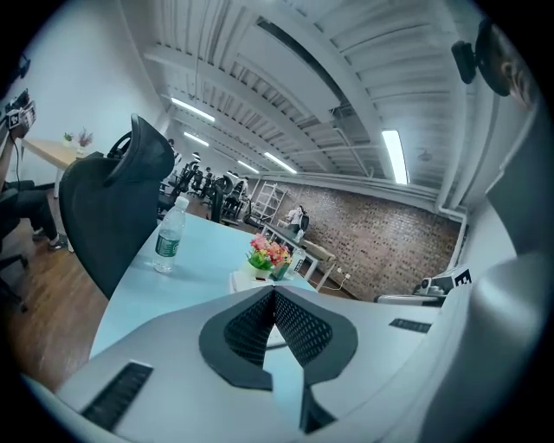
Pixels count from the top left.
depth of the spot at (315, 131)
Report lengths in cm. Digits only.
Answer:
252.8
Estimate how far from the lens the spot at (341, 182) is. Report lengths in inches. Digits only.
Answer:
133.6
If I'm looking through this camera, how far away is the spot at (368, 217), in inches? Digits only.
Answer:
115.4
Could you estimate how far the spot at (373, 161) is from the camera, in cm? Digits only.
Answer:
237.5
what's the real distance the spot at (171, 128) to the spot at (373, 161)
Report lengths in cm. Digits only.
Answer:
616.4
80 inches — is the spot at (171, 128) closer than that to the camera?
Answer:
No
